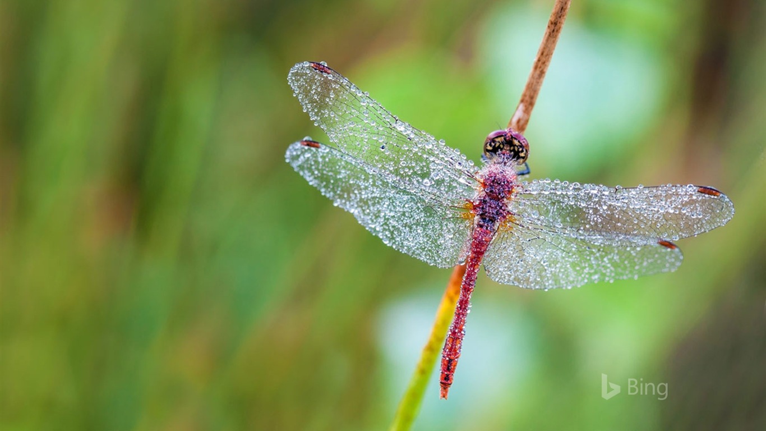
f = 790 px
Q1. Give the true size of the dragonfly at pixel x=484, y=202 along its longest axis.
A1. The estimate for the length of the dragonfly at pixel x=484, y=202 is 5.5 centimetres.

